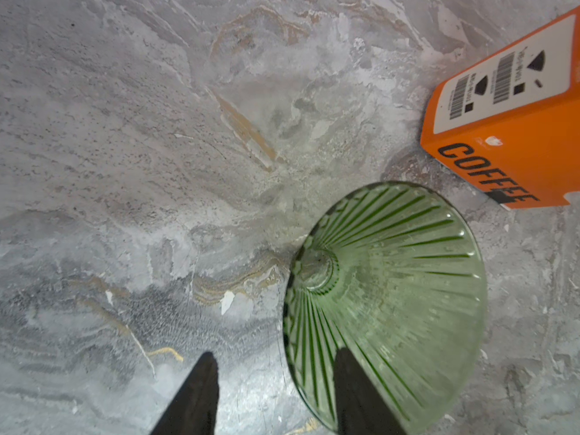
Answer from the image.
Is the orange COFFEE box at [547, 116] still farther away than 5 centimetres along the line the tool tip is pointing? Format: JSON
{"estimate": true}

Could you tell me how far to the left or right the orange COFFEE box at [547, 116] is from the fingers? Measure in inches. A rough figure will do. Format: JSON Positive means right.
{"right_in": 5}

